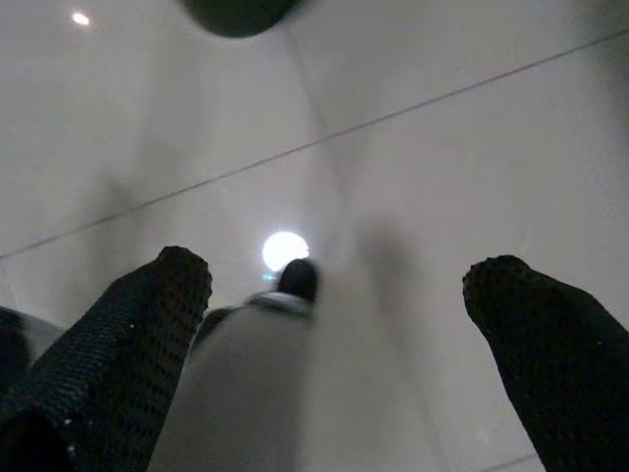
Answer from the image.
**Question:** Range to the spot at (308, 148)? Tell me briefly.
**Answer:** The spot at (308, 148) sits about 61 centimetres away.

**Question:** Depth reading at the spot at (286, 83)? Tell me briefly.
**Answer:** 61 centimetres from the camera.

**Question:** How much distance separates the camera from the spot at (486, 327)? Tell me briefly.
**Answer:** About 9 centimetres from the camera.

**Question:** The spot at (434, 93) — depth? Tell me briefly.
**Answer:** The camera is 60 centimetres from the spot at (434, 93).

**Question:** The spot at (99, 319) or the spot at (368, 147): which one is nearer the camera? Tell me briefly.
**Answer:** The spot at (99, 319), it seems.

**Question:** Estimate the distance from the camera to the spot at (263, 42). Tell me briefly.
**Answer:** About 61 centimetres.

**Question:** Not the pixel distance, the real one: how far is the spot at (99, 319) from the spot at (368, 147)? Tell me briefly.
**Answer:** 57 centimetres or so.

